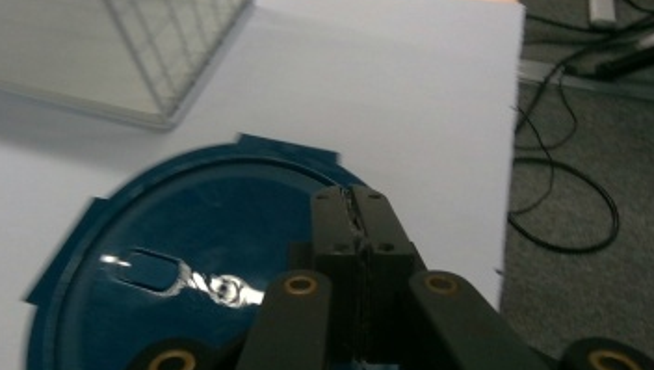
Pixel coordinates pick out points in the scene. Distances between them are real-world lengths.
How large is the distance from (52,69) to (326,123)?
223mm

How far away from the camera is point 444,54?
325 mm

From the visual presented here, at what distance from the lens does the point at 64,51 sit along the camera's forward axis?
32.4 centimetres

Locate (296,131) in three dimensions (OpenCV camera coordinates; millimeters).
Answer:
(-22, -38, 285)

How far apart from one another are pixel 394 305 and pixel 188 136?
0.791ft

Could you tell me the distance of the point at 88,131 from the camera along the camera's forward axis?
291 mm

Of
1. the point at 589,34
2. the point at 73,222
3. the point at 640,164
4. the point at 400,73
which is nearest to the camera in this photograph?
the point at 73,222

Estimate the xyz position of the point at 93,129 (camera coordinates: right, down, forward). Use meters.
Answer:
(-0.172, -0.041, 0.291)

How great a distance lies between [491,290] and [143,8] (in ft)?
1.172

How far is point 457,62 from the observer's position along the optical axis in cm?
32.0

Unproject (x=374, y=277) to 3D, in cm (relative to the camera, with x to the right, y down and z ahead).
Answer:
(0.9, 1.8, 7.9)

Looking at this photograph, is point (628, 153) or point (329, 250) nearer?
point (329, 250)

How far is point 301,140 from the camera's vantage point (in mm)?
279

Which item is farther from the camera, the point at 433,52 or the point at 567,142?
the point at 567,142

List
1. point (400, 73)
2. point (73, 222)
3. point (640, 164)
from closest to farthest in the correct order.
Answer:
1. point (73, 222)
2. point (400, 73)
3. point (640, 164)

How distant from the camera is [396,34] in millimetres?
340

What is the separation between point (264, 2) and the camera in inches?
14.46

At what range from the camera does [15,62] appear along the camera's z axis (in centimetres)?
31.8

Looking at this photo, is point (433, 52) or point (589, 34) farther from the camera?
point (589, 34)

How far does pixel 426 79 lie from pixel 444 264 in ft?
0.492

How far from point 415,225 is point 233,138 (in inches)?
5.41

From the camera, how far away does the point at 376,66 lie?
1.046 feet

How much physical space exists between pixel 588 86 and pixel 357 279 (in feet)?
4.660
